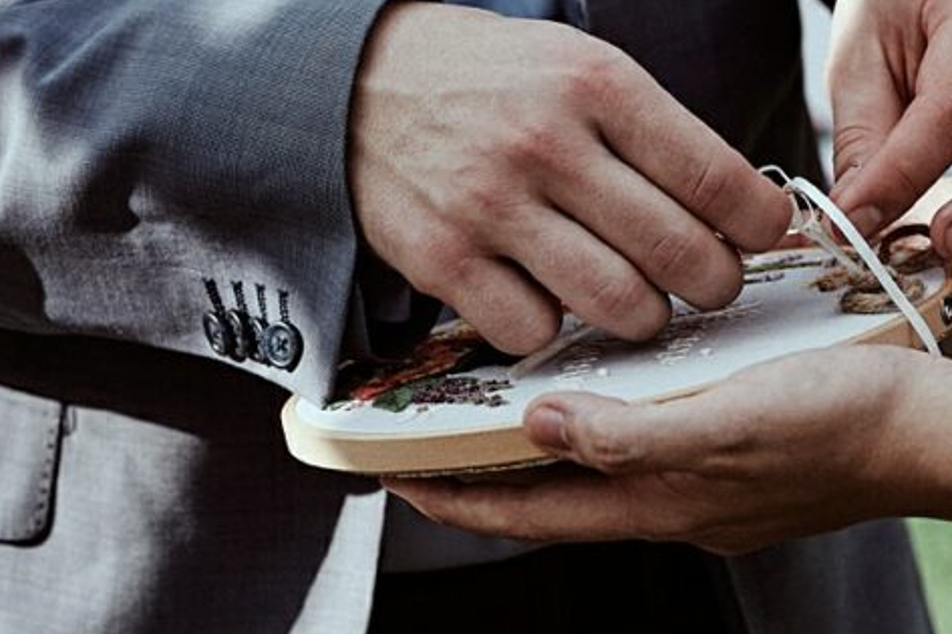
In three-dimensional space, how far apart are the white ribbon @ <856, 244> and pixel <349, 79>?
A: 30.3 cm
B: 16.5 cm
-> B
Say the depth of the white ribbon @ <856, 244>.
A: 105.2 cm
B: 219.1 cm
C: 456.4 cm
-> A
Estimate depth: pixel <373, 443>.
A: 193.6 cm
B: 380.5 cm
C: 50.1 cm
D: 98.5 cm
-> D
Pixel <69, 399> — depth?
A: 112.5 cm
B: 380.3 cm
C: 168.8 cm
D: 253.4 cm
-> A
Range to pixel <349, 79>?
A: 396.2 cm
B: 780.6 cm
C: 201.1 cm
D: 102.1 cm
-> D
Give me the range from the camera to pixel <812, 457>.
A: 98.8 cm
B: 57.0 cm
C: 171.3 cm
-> A
